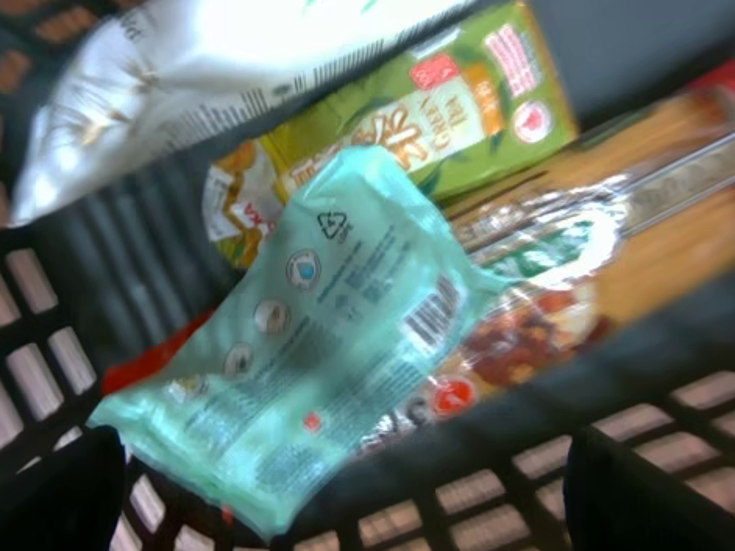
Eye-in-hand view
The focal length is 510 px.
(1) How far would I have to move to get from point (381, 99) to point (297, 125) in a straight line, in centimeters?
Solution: 4.0 cm.
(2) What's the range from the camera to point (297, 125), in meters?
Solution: 0.199 m.
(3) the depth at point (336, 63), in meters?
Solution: 0.184 m.
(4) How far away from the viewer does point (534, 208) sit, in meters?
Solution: 0.189 m.
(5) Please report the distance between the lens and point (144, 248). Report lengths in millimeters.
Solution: 216 mm.
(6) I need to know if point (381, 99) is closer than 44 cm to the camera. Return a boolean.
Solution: True
